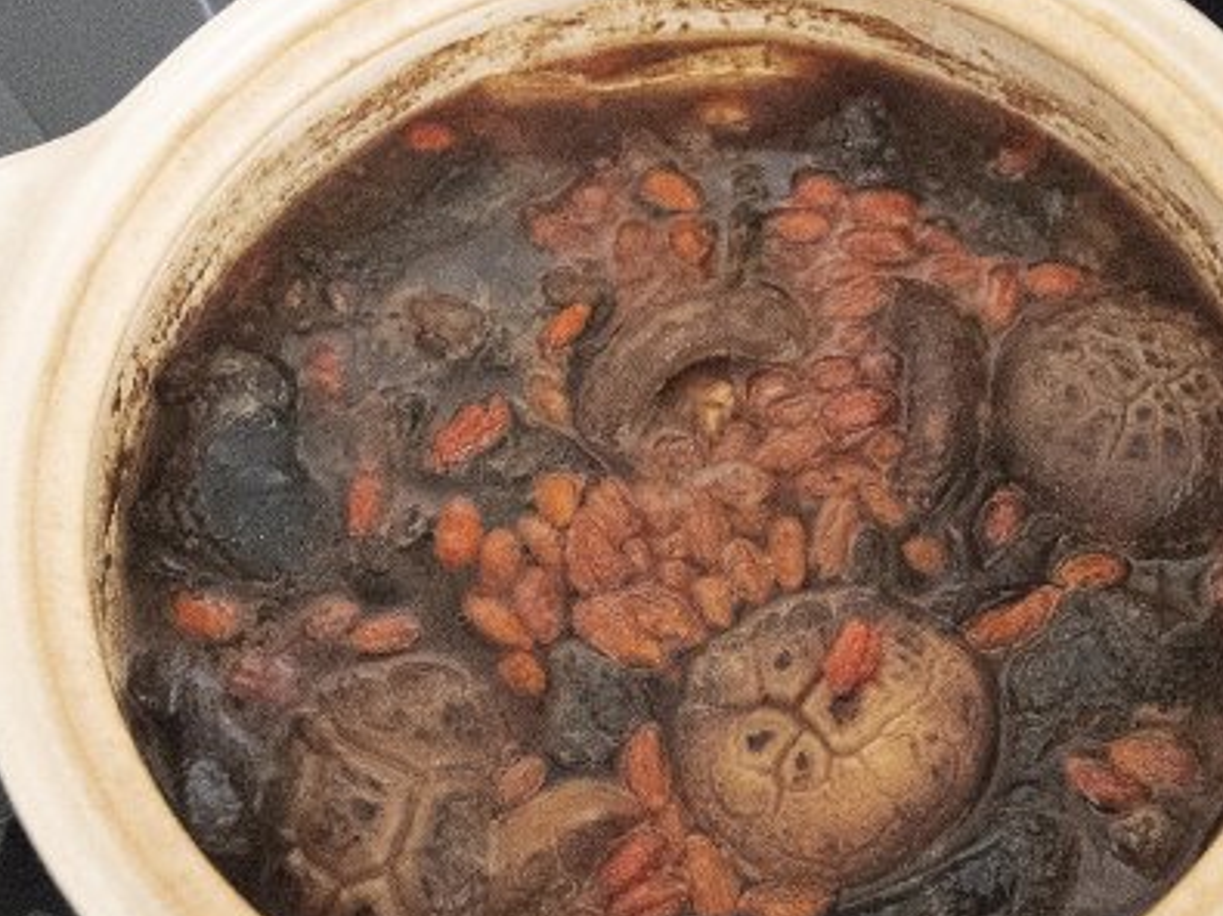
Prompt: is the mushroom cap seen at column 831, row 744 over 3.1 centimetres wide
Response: Yes.

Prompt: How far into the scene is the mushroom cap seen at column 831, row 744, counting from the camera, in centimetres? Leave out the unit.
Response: 47

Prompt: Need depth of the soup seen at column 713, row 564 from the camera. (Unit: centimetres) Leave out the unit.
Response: 49

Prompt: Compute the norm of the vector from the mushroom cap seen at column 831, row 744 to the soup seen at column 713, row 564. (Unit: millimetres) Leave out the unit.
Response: 43

